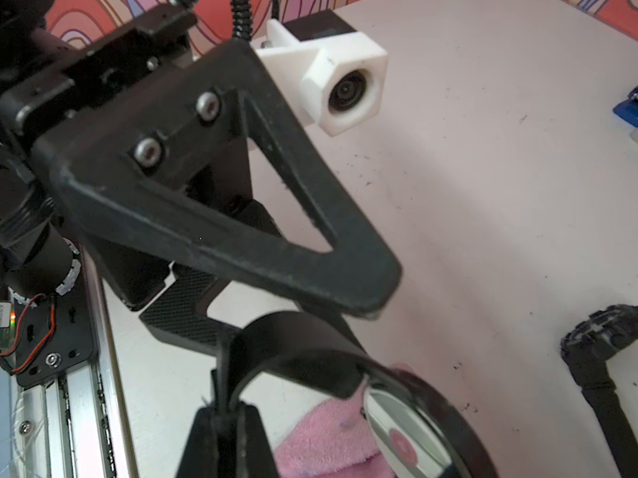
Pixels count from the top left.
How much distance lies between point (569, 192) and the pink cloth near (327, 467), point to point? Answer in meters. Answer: 0.35 metres
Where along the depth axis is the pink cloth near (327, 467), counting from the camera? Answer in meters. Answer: 0.28 metres
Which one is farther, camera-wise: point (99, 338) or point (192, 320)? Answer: point (99, 338)
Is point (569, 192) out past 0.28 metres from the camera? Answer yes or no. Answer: yes
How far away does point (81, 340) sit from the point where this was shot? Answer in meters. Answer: 0.33 metres
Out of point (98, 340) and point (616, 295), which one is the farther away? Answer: point (616, 295)
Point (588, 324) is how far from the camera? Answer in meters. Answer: 0.35 metres
